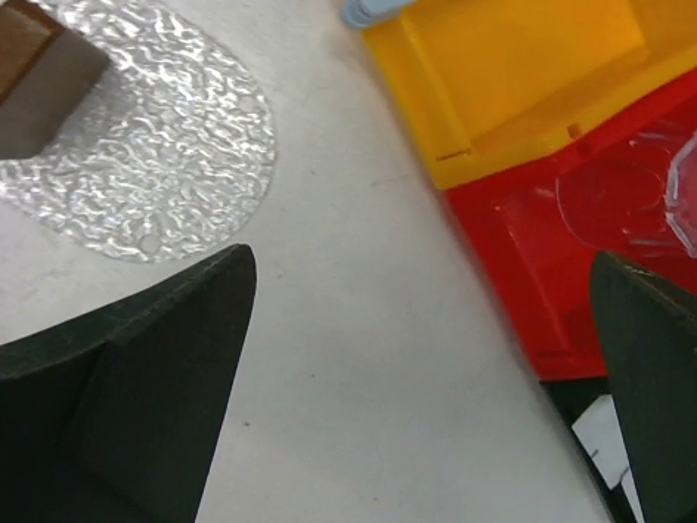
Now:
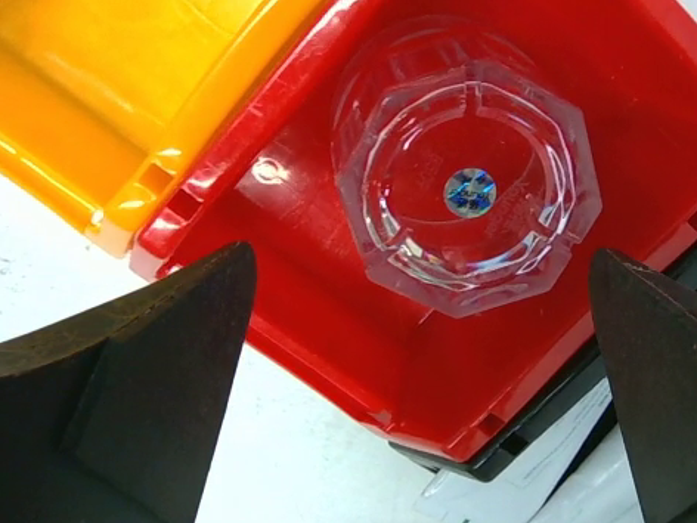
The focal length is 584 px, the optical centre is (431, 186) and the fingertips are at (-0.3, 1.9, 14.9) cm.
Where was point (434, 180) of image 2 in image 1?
out of view
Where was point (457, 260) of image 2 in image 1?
out of view
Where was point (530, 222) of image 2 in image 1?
out of view
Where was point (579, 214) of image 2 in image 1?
out of view
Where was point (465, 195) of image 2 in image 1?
out of view
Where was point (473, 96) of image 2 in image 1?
out of view
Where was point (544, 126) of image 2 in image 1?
out of view
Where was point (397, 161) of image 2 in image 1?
[694, 166]
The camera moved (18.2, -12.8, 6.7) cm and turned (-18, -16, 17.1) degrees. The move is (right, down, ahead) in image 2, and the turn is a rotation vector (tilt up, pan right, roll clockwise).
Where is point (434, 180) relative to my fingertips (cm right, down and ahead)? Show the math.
Same point in image 1: out of view, so can't triangulate
Depth ≈ 14.6 cm
Right of the camera = (x - centre x) × depth / focal length = (434 - 431) × 14.6 / 584 = 0.1 cm
Down from the camera = (y - centre y) × depth / focal length = (180 - 186) × 14.6 / 584 = -0.1 cm
From the fingertips = (right, down, depth) - fingertips = (0.1, -0.1, 14.6) - (-0.3, 1.9, 14.9) = (0.4, -2.0, -0.3) cm
Between the fingers? maybe
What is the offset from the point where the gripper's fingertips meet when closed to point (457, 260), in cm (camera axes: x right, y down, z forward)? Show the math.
Same point in image 1: out of view, so can't triangulate
Depth ≈ 15.3 cm
Right of the camera = (x - centre x) × depth / focal length = (457 - 431) × 15.3 / 584 = 0.7 cm
Down from the camera = (y - centre y) × depth / focal length = (260 - 186) × 15.3 / 584 = 1.9 cm
From the fingertips = (right, down, depth) - fingertips = (0.7, 1.9, 15.3) - (-0.3, 1.9, 14.9) = (1.0, 0.0, 0.4) cm
Between the fingers? yes
